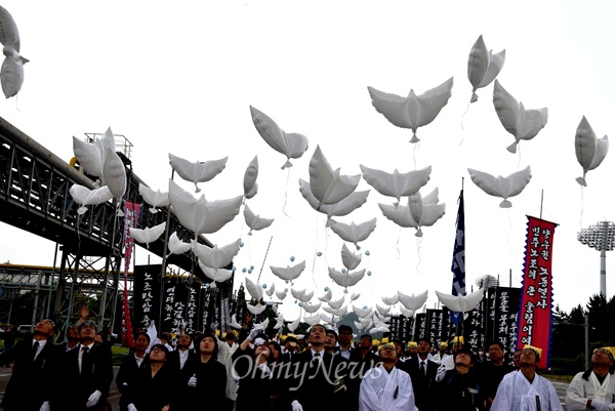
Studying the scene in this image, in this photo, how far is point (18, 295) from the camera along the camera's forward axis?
231 feet

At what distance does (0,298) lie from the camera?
216 feet

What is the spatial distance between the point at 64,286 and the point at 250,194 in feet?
57.4

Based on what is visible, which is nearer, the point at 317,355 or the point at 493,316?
the point at 317,355

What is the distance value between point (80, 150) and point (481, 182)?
21.7 feet

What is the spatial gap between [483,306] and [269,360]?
10.8m

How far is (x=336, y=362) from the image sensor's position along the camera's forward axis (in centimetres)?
793

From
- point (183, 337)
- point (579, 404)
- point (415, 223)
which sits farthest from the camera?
point (415, 223)

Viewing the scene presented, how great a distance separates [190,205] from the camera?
1084 centimetres

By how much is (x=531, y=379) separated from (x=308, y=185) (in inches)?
248

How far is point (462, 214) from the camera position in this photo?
1316cm

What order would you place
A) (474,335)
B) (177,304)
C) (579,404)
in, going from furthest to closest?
(474,335) → (177,304) → (579,404)

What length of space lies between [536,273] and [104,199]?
28.6 feet

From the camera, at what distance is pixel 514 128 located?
9.39 metres

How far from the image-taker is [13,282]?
67438 mm

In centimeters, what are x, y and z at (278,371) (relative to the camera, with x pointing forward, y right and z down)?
(807, -35, 201)

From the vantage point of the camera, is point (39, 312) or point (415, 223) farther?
point (39, 312)

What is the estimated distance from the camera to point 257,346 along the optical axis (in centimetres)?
801

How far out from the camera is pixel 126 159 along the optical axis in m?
22.2

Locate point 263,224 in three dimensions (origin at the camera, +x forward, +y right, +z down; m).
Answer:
(15.09, -0.99, 0.44)

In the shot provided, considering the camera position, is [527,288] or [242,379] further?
[527,288]

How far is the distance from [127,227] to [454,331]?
12.7m

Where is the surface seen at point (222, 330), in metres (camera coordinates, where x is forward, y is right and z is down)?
(18.22, -2.31, 3.42)
